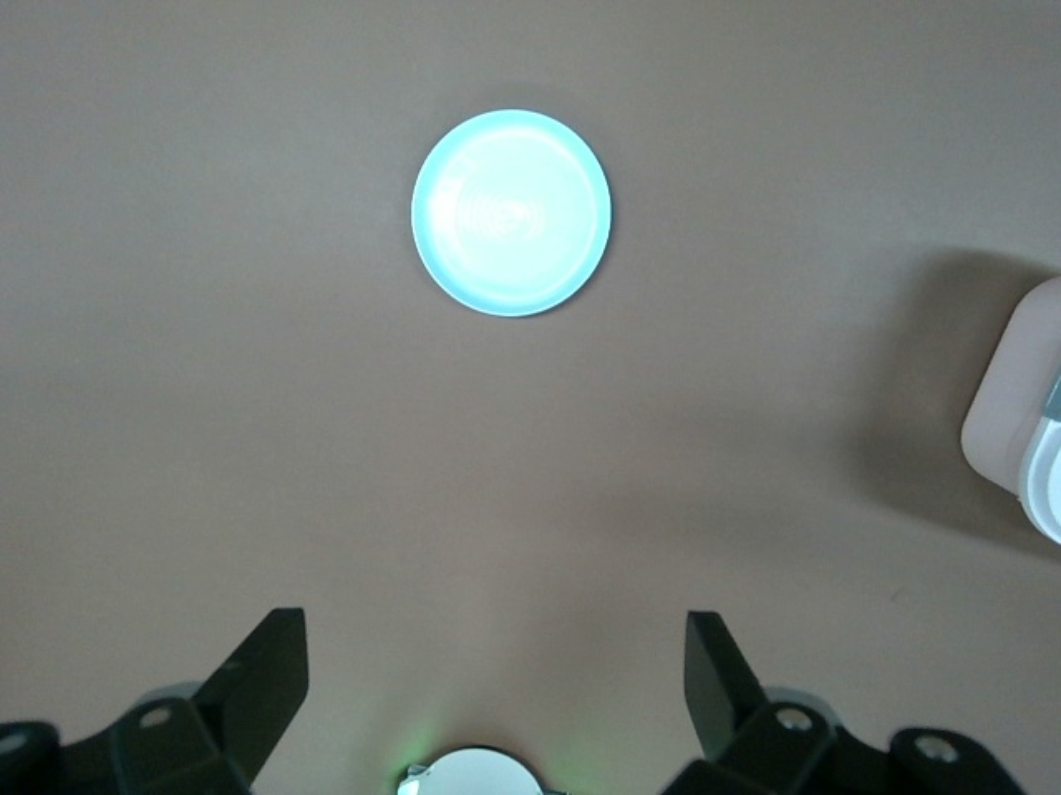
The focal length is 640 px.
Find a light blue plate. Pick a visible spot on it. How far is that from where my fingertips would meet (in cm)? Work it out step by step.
Where the fingertips would meet: pixel (495, 647), depth ≈ 16.4 cm
Light blue plate: pixel (509, 194), depth ≈ 59.8 cm
Forward = object depth - fingertip depth = 59.8 - 16.4 = 43.4 cm
Right of the fingertips ≈ -1.4 cm
Down from the fingertips ≈ -25.8 cm
Straight-line distance = sqrt(forward^2 + right^2 + down^2) = sqrt(43.4^2 + (-1.4)^2 + (-25.8)^2) = 50.5 cm
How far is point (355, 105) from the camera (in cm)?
60.3
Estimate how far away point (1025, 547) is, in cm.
62.7
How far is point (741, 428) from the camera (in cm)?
62.9
